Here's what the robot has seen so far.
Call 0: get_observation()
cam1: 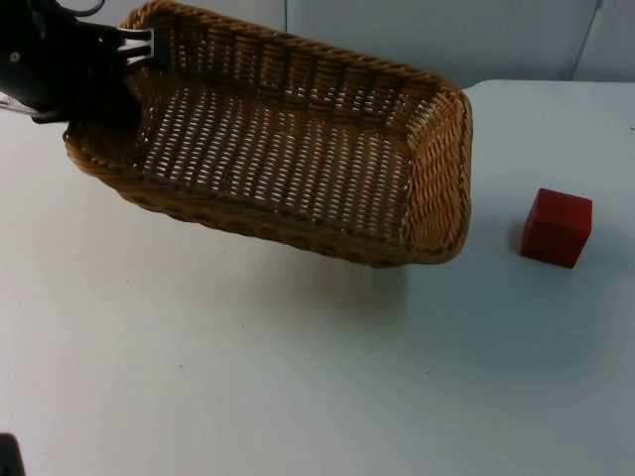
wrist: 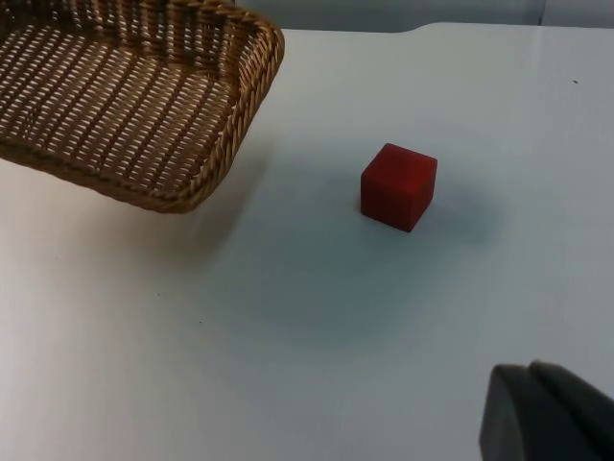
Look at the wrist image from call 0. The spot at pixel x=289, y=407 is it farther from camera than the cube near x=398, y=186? Nope.
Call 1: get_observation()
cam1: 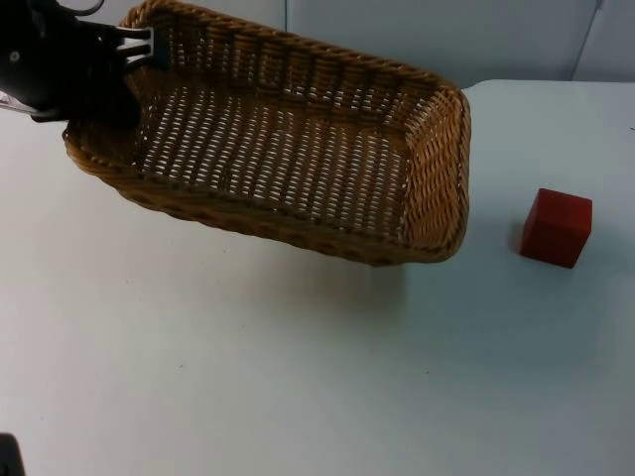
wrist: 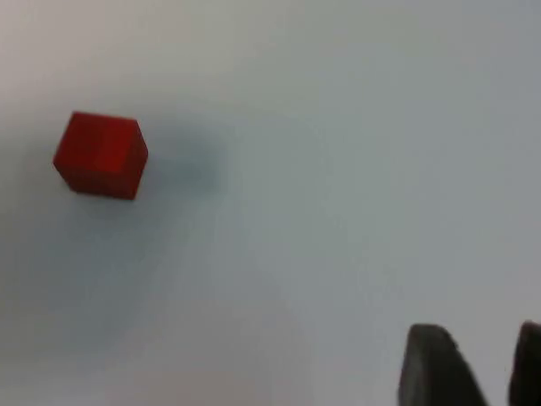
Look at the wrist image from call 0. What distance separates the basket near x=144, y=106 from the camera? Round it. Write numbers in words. Forty-eight centimetres.
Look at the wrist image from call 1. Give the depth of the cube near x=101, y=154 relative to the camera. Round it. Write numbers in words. Thirty-nine centimetres.
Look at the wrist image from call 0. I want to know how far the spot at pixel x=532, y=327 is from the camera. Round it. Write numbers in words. Forty-four centimetres.
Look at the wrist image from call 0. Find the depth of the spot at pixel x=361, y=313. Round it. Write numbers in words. Forty-six centimetres.
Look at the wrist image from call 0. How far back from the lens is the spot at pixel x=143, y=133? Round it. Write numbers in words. Forty-seven centimetres.
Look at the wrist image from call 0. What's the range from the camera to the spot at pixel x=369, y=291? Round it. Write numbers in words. Forty-eight centimetres.
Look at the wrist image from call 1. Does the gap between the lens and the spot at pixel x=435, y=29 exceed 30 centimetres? Yep.
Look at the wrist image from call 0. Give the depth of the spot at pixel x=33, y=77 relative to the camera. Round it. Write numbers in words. Forty-nine centimetres.
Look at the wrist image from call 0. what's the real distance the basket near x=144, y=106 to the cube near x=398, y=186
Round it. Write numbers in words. Twenty-two centimetres.
